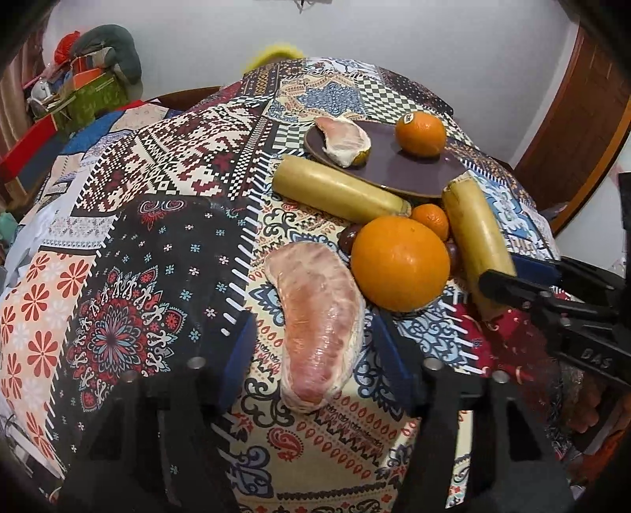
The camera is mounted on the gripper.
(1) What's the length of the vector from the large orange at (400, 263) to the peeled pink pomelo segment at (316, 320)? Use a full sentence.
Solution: A string stretched from the large orange at (400, 263) to the peeled pink pomelo segment at (316, 320) would measure 52 mm.
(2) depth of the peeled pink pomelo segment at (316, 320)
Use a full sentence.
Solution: Measured from the camera, the peeled pink pomelo segment at (316, 320) is 112 mm away.
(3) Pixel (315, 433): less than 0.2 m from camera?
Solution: yep
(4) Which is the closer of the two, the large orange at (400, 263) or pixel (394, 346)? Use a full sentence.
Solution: Of the large orange at (400, 263) and pixel (394, 346), the one in front from the camera's view is pixel (394, 346).
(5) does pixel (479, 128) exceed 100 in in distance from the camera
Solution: nope
